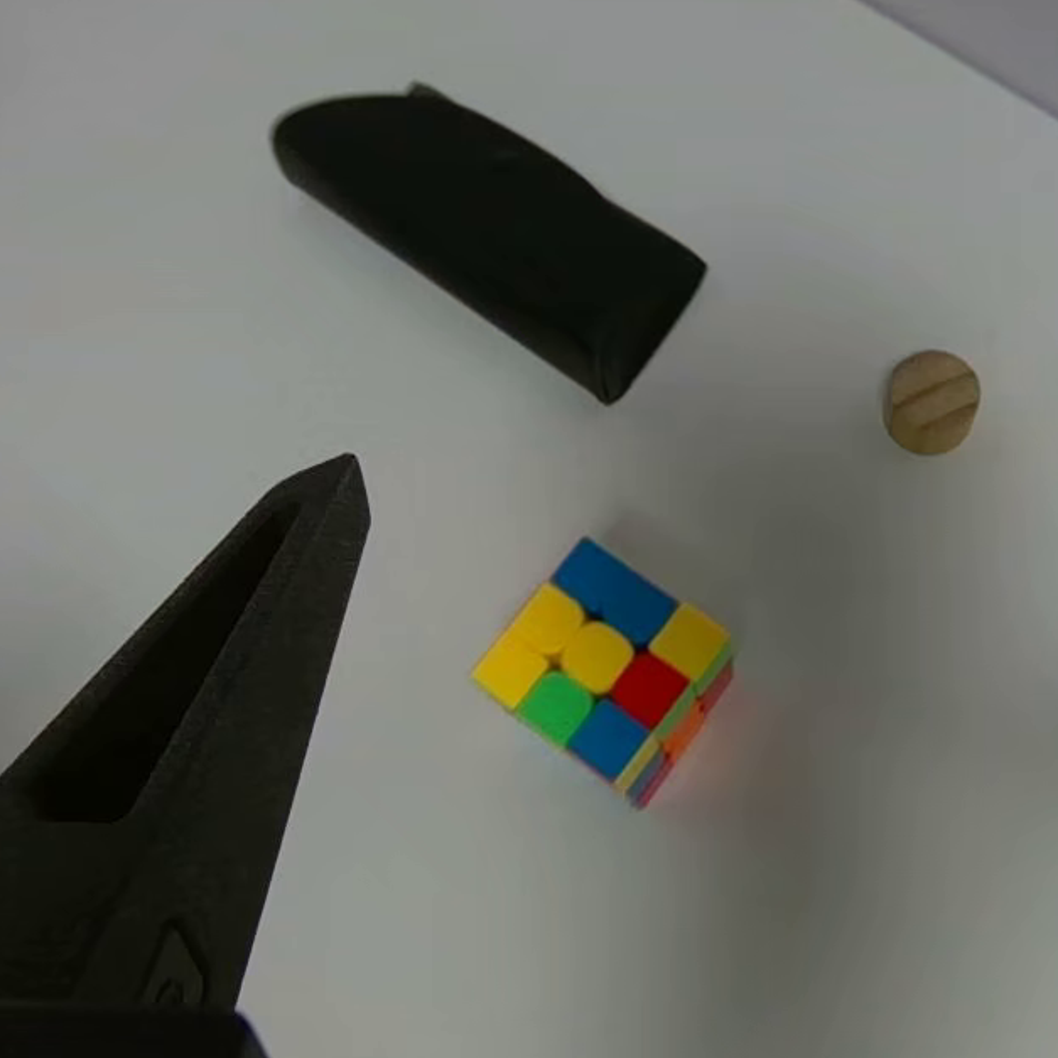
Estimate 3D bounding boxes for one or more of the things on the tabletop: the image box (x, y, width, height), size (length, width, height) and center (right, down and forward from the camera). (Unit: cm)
1. round wooden disc: [884, 351, 96, 103]; [3.1, 3.0, 2.0]; [14.7, -4.5, 38.8] cm

